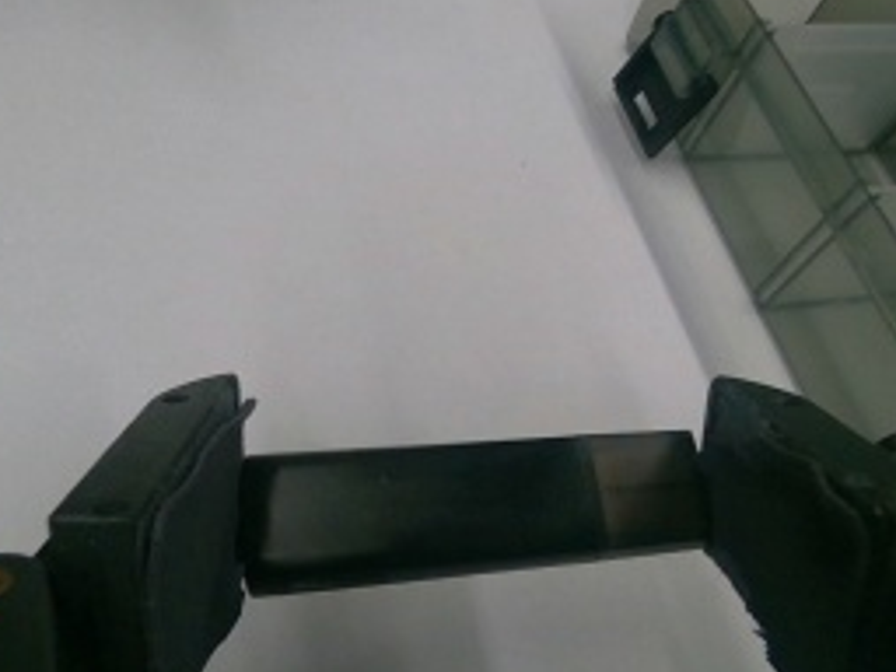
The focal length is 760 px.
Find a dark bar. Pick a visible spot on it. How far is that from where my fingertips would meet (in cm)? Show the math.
Where the fingertips would meet: pixel (468, 422), depth ≈ 11.2 cm
Dark bar: pixel (379, 516), depth ≈ 8.3 cm
Forward = object depth − fingertip depth = 8.3 − 11.2 = -2.9 cm
Right of the fingertips ≈ -1.2 cm
Down from the fingertips ≈ 0.9 cm
Distance = √(forward² + right² + down²) = √((-2.9)² + (-1.2)² + 0.9²) = 3.3 cm
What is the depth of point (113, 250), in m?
0.162
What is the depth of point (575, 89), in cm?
21.3
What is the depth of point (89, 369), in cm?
14.8
